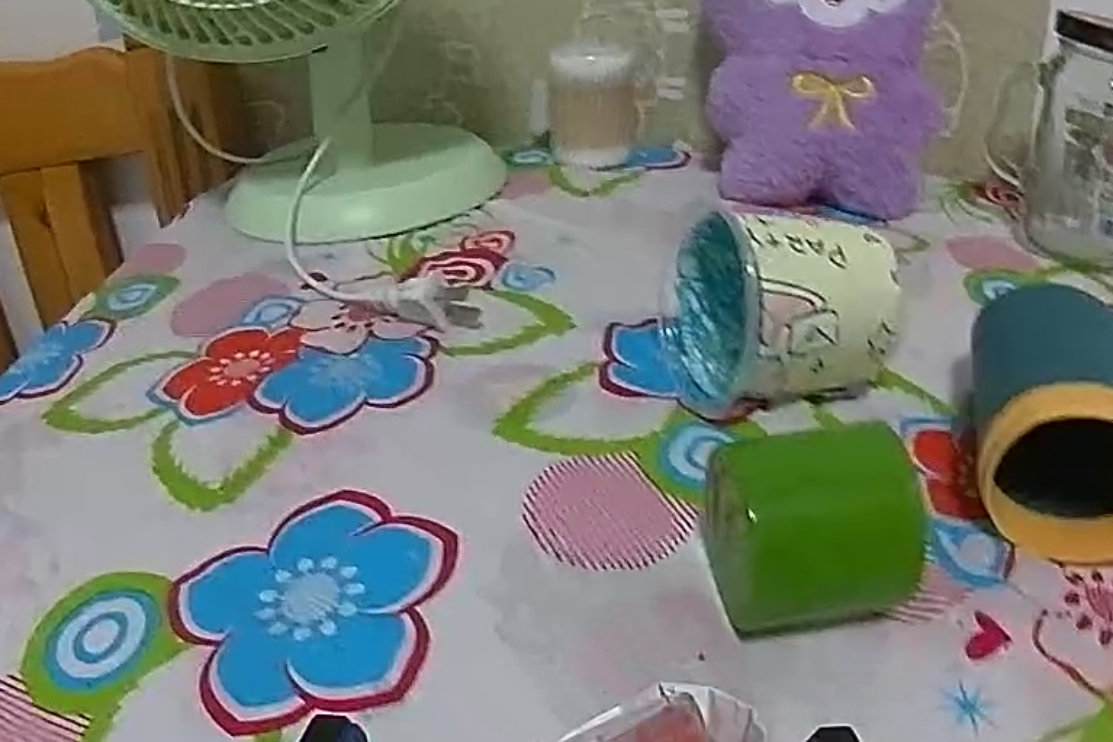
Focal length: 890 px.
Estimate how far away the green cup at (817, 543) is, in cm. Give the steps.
True size ≈ 5.2 cm
Edges: (802, 429), (829, 628)
Size in the image = √((829 − 802)² + (628 − 429)²) = 201 px
Distance from the camera = focal length × true size / size in the image = 890 × 5.2 / 201 = 23.0 cm
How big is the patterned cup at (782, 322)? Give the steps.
True size ≈ 6.7 cm
Edges: (779, 402), (788, 214)
Size in the image = √((788 − 779)² + (402 − 214)²) = 188 px
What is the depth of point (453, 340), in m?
0.370
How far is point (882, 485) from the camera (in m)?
0.212
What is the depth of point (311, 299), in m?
0.404
